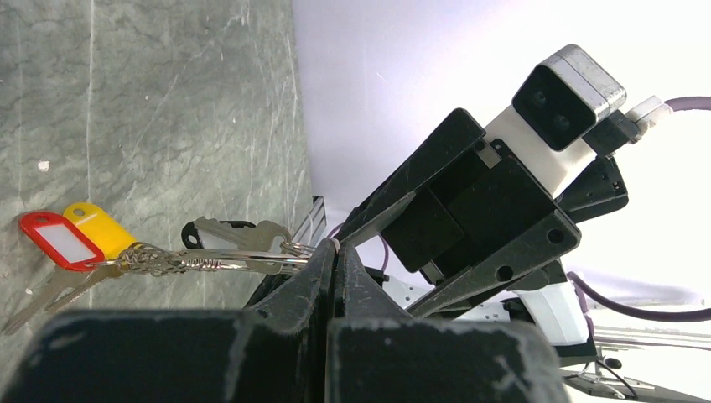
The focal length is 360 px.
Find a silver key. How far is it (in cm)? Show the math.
Location: (107, 272)
Edge pixels: (48, 306), (119, 266)
Apparent span = √((119 − 48)² + (306 − 266)²) = 81 px
True span ≈ 4.5 cm
Depth = focal length × true span ÷ apparent span = 360 × 4.5 ÷ 81 = 20.0 cm
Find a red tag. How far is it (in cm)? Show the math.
Location: (50, 230)
Edge pixels: (31, 212), (92, 270)
Apparent span = √((92 − 31)² + (270 − 212)²) = 84 px
True span ≈ 4.4 cm
Depth = focal length × true span ÷ apparent span = 360 × 4.4 ÷ 84 = 18.9 cm
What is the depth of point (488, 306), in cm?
51.7
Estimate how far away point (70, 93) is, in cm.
21.4
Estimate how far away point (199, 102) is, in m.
0.34
